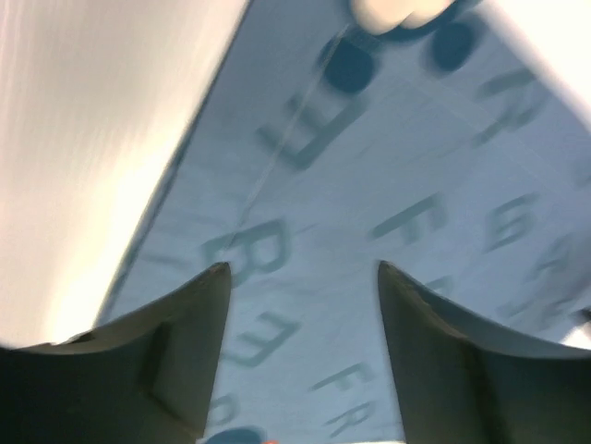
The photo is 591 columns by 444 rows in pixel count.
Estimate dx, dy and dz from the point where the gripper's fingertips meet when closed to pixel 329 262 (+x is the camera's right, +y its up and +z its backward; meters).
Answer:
(0.020, -0.010, -0.113)

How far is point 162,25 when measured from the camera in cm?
15.7

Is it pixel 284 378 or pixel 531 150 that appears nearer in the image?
pixel 531 150

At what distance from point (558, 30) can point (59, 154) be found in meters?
0.299

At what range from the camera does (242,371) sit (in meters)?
0.295

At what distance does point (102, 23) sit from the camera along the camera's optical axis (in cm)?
15.0

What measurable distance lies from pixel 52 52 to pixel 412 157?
0.663ft

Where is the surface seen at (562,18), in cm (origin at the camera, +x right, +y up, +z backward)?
(16.5, 12.8, -22.5)

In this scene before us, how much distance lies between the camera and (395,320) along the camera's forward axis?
117mm

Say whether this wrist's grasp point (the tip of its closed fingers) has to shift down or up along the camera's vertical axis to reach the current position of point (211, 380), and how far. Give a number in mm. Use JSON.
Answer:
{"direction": "down", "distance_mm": 33}

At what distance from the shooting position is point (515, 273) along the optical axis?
1.181 feet

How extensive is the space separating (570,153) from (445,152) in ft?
0.428

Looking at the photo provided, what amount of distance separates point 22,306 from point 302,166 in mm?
179

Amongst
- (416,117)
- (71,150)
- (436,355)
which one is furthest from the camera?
(416,117)

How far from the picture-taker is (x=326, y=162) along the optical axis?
0.220m

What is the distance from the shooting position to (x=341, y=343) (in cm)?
31.9

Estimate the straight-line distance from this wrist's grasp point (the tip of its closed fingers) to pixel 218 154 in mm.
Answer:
85

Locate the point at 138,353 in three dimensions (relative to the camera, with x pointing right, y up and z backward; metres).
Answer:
(-0.031, -0.025, -0.068)

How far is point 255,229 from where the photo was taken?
0.745 ft

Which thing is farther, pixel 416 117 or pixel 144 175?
pixel 416 117

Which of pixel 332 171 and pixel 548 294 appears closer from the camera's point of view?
pixel 332 171

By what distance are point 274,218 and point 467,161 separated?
0.146m

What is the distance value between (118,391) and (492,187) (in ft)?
0.953

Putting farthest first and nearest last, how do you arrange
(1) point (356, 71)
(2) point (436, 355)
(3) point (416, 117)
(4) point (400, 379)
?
(3) point (416, 117), (1) point (356, 71), (4) point (400, 379), (2) point (436, 355)

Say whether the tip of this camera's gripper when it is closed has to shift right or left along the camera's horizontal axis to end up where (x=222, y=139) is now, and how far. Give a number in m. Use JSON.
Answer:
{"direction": "left", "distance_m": 0.042}

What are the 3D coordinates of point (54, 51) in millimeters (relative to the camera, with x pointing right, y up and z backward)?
(-103, 72, -149)

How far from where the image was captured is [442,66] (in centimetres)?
21.2
